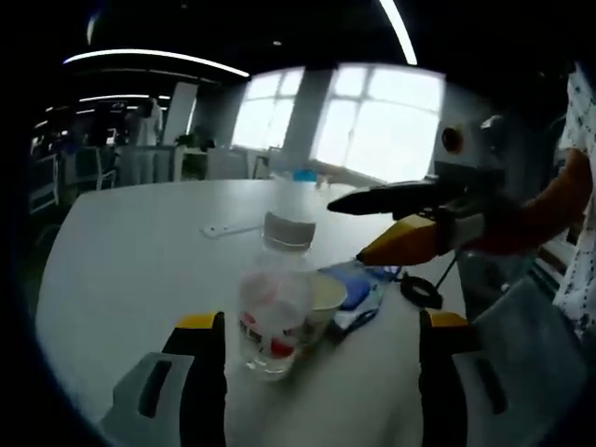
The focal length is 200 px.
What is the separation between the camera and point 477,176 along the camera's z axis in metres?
0.125

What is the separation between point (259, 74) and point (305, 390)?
4.864m

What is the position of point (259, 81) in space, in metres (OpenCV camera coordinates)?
(-1.242, -3.205, 3.239)

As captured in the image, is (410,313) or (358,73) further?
(358,73)

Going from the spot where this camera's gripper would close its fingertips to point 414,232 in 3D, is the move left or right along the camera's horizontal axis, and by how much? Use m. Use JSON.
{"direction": "right", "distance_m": 0.063}

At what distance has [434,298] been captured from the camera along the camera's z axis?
1.201ft

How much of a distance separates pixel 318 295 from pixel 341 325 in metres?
0.084

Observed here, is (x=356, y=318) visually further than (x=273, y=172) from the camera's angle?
No

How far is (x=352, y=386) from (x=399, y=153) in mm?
2580

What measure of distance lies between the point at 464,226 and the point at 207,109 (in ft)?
20.821

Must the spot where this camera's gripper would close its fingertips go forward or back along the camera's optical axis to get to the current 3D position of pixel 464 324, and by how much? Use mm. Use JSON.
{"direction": "back", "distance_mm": 50}

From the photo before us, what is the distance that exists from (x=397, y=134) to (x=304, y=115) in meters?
1.529

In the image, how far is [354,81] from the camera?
2.312 metres

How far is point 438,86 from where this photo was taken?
1.690 metres

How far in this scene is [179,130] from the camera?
3.707 meters

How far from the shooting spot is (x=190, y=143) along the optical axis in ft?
8.604

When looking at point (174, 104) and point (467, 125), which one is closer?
point (467, 125)

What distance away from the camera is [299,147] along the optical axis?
297.6 centimetres

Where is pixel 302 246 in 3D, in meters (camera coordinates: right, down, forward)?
(-0.009, 0.010, 0.119)

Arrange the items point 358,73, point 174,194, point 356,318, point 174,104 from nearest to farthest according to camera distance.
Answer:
point 356,318 → point 174,194 → point 358,73 → point 174,104

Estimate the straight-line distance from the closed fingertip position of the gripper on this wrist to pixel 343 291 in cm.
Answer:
10.3

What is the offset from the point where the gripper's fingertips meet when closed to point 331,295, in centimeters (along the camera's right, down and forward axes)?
(1.9, 2.1, 8.5)

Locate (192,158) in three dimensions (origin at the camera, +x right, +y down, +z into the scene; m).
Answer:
(-2.846, -1.632, 3.648)

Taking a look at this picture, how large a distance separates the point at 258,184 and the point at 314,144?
2.091m

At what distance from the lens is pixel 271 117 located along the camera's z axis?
321.3 cm

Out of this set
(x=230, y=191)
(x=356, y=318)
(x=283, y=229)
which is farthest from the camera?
(x=230, y=191)

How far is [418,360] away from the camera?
0.216 metres
